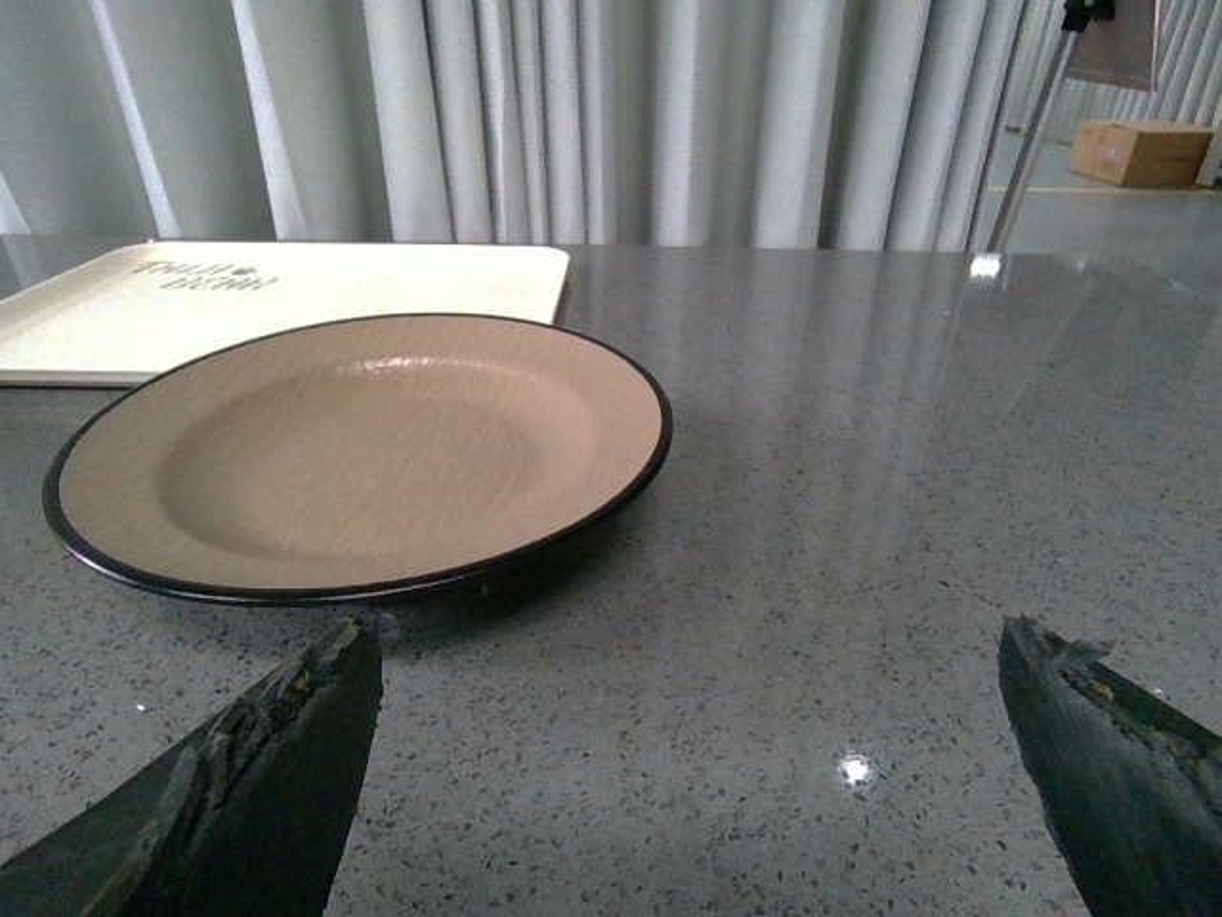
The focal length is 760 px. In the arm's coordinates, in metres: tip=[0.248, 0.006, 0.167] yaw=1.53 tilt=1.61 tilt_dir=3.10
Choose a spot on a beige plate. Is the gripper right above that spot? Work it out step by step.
Beige plate: at (365, 449)
Going straight down, the gripper lands: below the picture
Error right in the picture ~ -0.118 m
Error up in the picture ~ 0.218 m
Picture right, in the arm's axes = (cos(yaw), sin(yaw)) = (cos(1.53), sin(1.53)) = (0.041, 0.999)
Picture up, in the arm's axes = (-sin(yaw), cos(yaw)) = (-0.999, 0.041)
Move = error right * picture right + error up * picture up = -0.118 * (0.041, 0.999) + 0.218 * (-0.999, 0.041) = (-0.223, -0.109) m
New position = tip + move = (0.248, 0.006) + (-0.223, -0.109) = (0.025, -0.103) m
Length of the move = sqrt((-0.223)**2 + (-0.109)**2) = 0.248 m
Lined up (within 0.02 m)? 0.248 >= 0.02, so no
